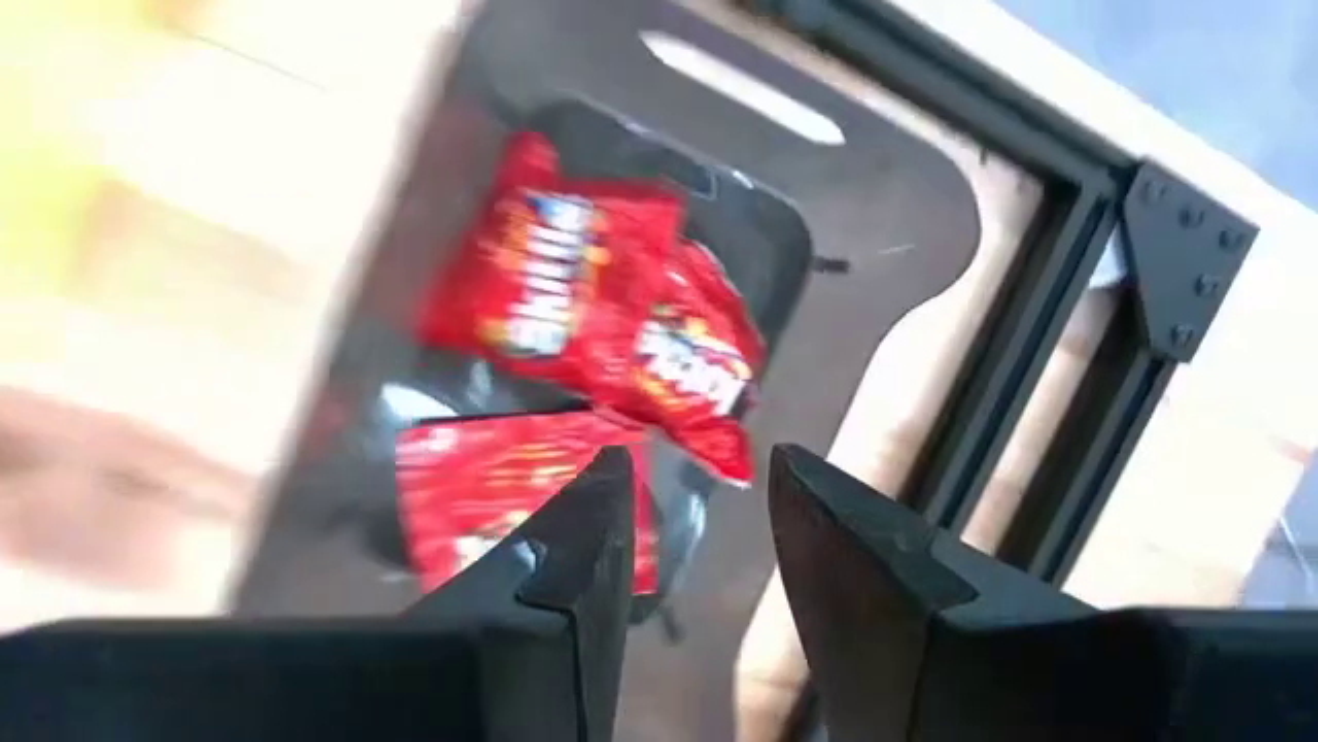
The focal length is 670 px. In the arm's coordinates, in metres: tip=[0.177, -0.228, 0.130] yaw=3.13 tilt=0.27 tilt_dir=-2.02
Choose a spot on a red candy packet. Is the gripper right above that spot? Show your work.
Red candy packet: at (487, 466)
Where the gripper would land: (646, 381)
Error right in the picture ~ -0.055 m
Error up in the picture ~ -0.032 m
Picture right, in the arm's axes = (cos(yaw), sin(yaw)) = (cos(3.13), sin(3.13)) = (-1.000, 0.012)
Picture up, in the arm's axes = (-sin(yaw), cos(yaw)) = (-0.012, -1.000)
Move = error right * picture right + error up * picture up = -0.055 * (-1.000, 0.012) + (-0.032) * (-0.012, -1.000) = (0.055, 0.031) m
Target = tip + move = (0.177, -0.228) + (0.055, 0.031) = (0.232, -0.197) m
Distance to move = sqrt(0.055**2 + 0.031**2) = 0.063 m
Lined up (within 0.02 m)? 0.063 >= 0.02, so no
